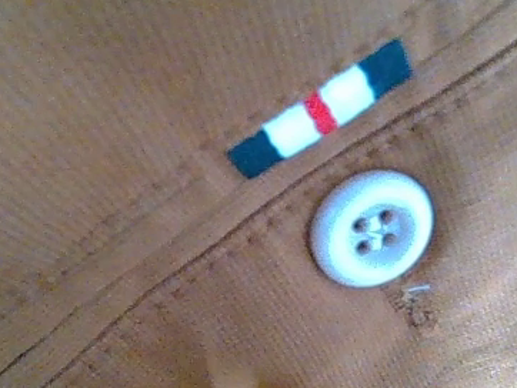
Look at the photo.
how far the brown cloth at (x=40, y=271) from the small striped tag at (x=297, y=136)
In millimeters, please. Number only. 37
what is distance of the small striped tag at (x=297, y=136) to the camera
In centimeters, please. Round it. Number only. 7
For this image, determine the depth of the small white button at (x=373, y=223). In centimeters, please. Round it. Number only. 8
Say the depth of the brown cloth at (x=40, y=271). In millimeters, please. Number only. 70
